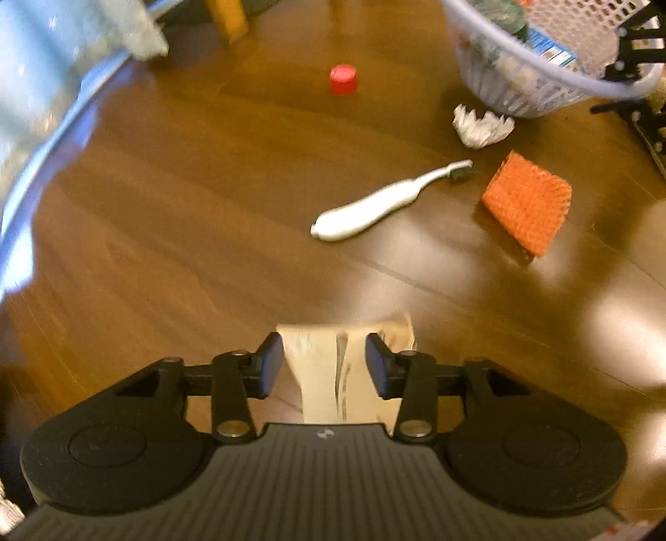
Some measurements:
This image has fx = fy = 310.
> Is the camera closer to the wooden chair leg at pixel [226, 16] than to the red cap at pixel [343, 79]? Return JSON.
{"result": false}
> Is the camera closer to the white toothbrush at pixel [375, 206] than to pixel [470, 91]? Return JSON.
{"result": true}
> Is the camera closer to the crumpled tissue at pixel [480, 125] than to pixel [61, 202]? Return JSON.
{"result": true}
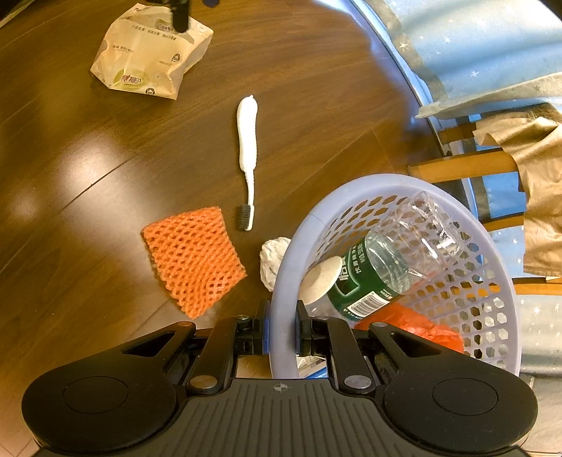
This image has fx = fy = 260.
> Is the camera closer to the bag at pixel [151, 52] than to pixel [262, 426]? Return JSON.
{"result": false}
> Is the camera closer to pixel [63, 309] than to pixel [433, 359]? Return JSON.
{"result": false}
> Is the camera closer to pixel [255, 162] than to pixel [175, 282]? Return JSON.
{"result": false}
